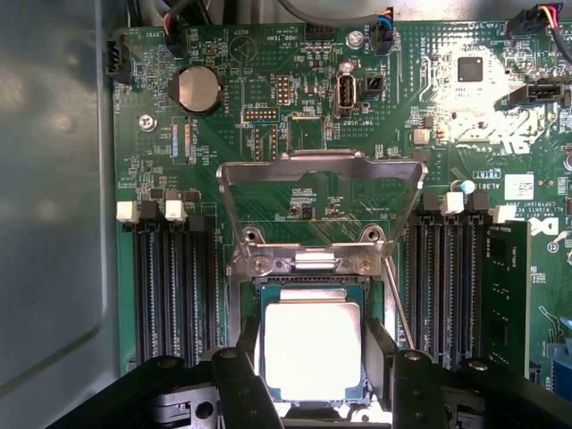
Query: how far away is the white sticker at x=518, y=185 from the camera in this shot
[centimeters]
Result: 15.9 cm
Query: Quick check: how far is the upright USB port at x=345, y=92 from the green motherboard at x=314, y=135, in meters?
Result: 0.024 m
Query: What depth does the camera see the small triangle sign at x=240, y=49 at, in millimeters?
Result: 160 mm
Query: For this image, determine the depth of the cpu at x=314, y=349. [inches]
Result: 6.1 in
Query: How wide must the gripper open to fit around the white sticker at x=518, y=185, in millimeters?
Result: 14 mm
